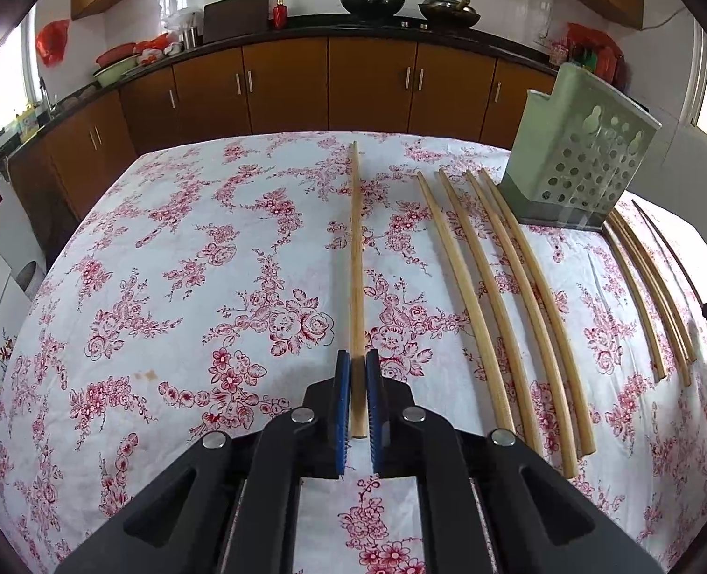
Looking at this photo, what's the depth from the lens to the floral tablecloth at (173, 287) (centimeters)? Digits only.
15.5
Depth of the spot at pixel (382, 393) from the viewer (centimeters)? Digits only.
9.0
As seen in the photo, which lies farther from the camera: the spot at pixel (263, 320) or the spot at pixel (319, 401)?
spot at pixel (263, 320)
